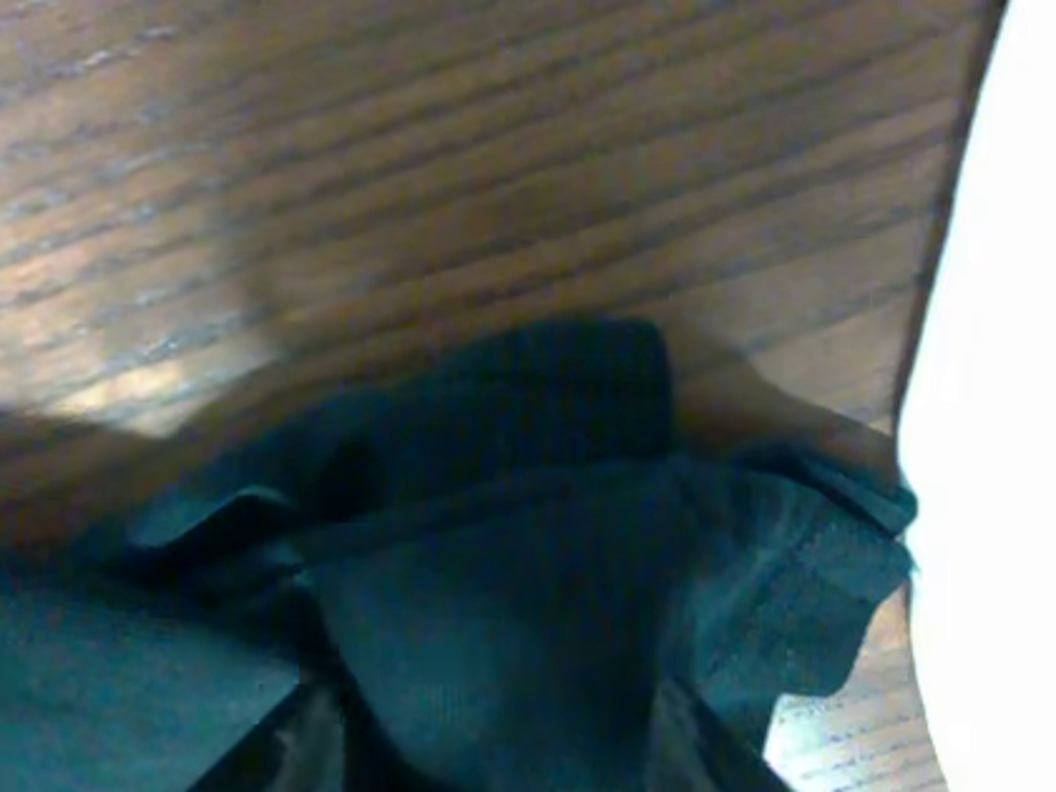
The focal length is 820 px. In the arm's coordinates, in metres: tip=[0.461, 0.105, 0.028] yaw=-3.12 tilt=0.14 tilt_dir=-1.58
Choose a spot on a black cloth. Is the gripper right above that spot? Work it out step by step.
Black cloth: at (526, 579)
Spot straight below the gripper: (491, 720)
Gap right in the image ≈ 0.004 m
Gap up in the image ≈ 0.015 m
Image right, in the arm's axes = (cos(yaw), sin(yaw)) = (cos(-3.12), sin(-3.12)) = (-1.000, -0.022)
Image up, in the arm's axes = (-sin(yaw), cos(yaw)) = (0.022, -1.000)
Move = gap right × image right + gap up × image up = 0.004 × (-1.000, -0.022) + 0.015 × (0.022, -1.000) = (-0.004, -0.015) m
Goal = tip + move = (0.461, 0.105) + (-0.004, -0.015) = (0.457, 0.090) m
Distance to move = √((-0.004)² + (-0.015)²) = 0.016 m
Lined up (within 0.02 m)? 0.016 < 0.02, so yes
